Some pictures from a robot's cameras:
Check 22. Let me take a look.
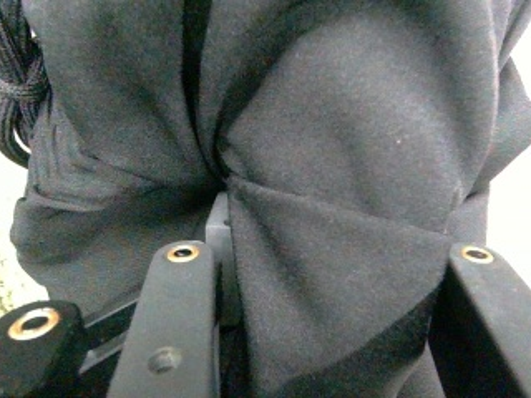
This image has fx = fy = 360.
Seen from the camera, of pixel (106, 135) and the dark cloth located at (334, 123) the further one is pixel (106, 135).
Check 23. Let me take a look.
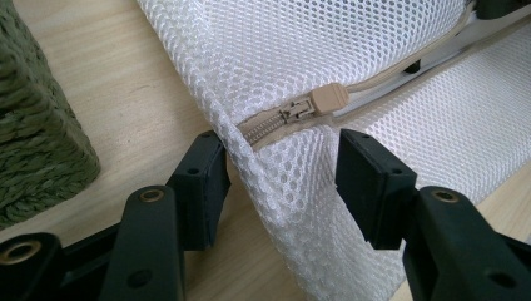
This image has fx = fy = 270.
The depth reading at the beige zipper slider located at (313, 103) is 10.3 cm.
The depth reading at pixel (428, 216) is 6.6 cm.
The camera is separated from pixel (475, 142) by 16.8 cm.
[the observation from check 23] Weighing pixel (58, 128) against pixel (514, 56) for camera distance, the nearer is pixel (58, 128).
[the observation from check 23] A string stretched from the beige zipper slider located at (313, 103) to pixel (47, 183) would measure 9.8 cm.
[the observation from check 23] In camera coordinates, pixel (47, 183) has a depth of 9.3 cm.
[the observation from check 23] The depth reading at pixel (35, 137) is 6.7 cm.
